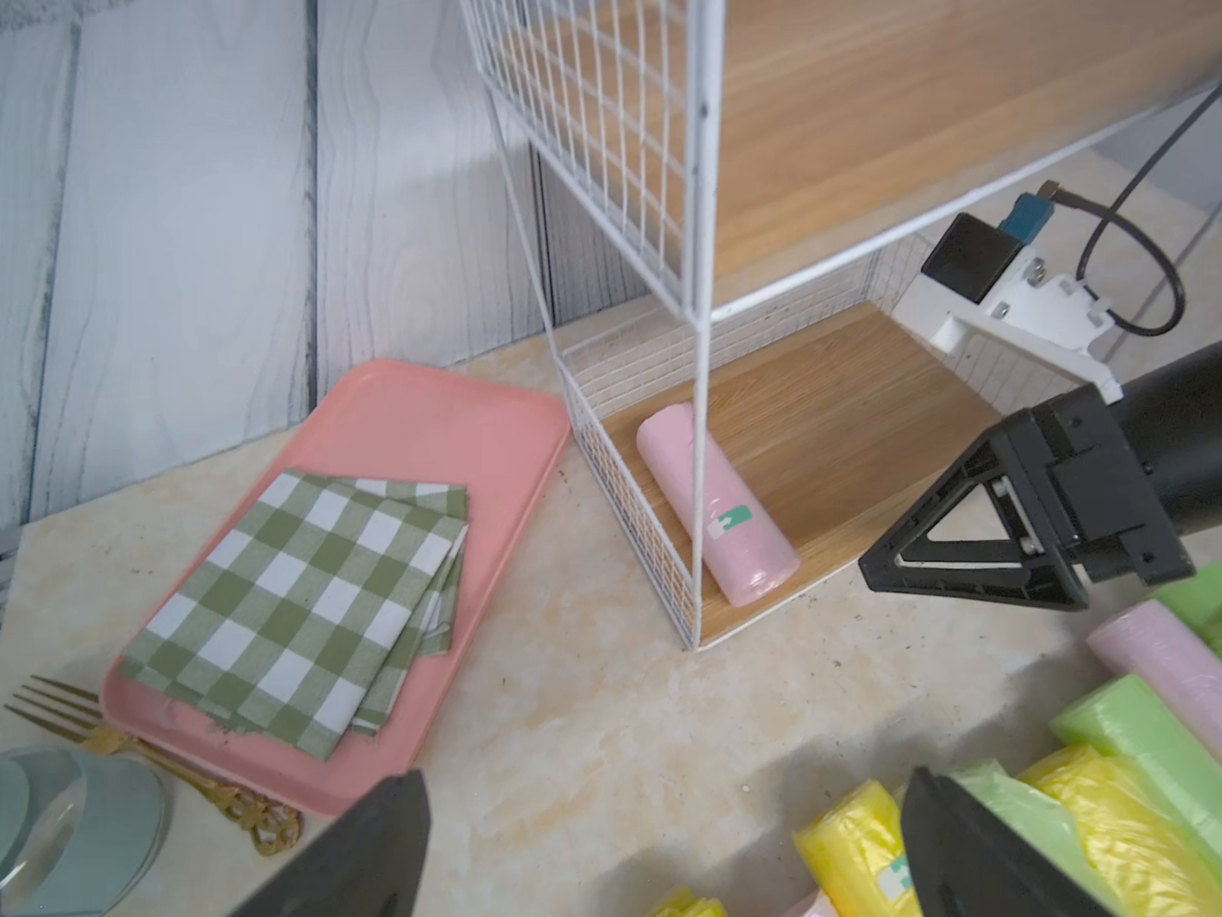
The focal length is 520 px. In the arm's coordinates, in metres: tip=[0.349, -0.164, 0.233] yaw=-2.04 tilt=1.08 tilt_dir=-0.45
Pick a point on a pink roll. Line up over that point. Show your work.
Pink roll: pixel (1147, 644)
Where the gripper would land: (667, 853)
Offset right in the picture ≈ 0.263 m
Offset up in the picture ≈ 0.085 m
Picture right, in the arm's axes = (cos(yaw), sin(yaw)) = (cos(-2.04), sin(-2.04)) = (-0.452, -0.892)
Picture up, in the arm's axes = (-sin(yaw), cos(yaw)) = (0.892, -0.452)
Move = offset right × picture right + offset up × picture up = 0.263 × (-0.452, -0.892) + 0.085 × (0.892, -0.452) = (-0.043, -0.273) m
New position = tip + move = (0.349, -0.164) + (-0.043, -0.273) = (0.306, -0.437) m
Distance to move = √((-0.043)² + (-0.273)²) = 0.276 m
Already lined up (within 0.02 m)? 0.276 ≥ 0.02, so no
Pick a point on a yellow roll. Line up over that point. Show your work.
Yellow roll: pixel (851, 848)
Where the gripper would land: (667, 853)
Offset right in the picture ≈ 0.085 m
Offset up in the picture ≈ -0.001 m
Picture right, in the arm's axes = (cos(yaw), sin(yaw)) = (cos(-2.04), sin(-2.04)) = (-0.452, -0.892)
Picture up, in the arm's axes = (-sin(yaw), cos(yaw)) = (0.892, -0.452)
Move = offset right × picture right + offset up × picture up = 0.085 × (-0.452, -0.892) + (-0.001) × (0.892, -0.452) = (-0.039, -0.075) m
New position = tip + move = (0.349, -0.164) + (-0.039, -0.075) = (0.310, -0.239) m
Distance to move = √((-0.039)² + (-0.075)²) = 0.085 m
Already lined up (within 0.02 m)? 0.085 ≥ 0.02, so no
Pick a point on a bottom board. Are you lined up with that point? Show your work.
Bottom board: pixel (841, 417)
Where the gripper would land: (667, 853)
Offset right in the picture ≈ 0.143 m
Offset up in the picture ≈ 0.266 m
Picture right, in the arm's axes = (cos(yaw), sin(yaw)) = (cos(-2.04), sin(-2.04)) = (-0.452, -0.892)
Picture up, in the arm's axes = (-sin(yaw), cos(yaw)) = (0.892, -0.452)
Move = offset right × picture right + offset up × picture up = 0.143 × (-0.452, -0.892) + 0.266 × (0.892, -0.452) = (0.173, -0.248) m
New position = tip + move = (0.349, -0.164) + (0.173, -0.248) = (0.522, -0.412) m
Distance to move = √(0.173² + (-0.248)²) = 0.302 m
Lined up (within 0.02 m)? 0.302 ≥ 0.02, so no
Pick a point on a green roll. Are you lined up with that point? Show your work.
Green roll: pixel (1121, 718)
Where the gripper would land: (667, 853)
Offset right in the picture ≈ 0.230 m
Offset up in the picture ≈ 0.050 m
Picture right, in the arm's axes = (cos(yaw), sin(yaw)) = (cos(-2.04), sin(-2.04)) = (-0.452, -0.892)
Picture up, in the arm's axes = (-sin(yaw), cos(yaw)) = (0.892, -0.452)
Move = offset right × picture right + offset up × picture up = 0.230 × (-0.452, -0.892) + 0.050 × (0.892, -0.452) = (-0.059, -0.228) m
New position = tip + move = (0.349, -0.164) + (-0.059, -0.228) = (0.290, -0.392) m
Distance to move = √((-0.059)² + (-0.228)²) = 0.236 m
Lined up (within 0.02 m)? 0.236 ≥ 0.02, so no
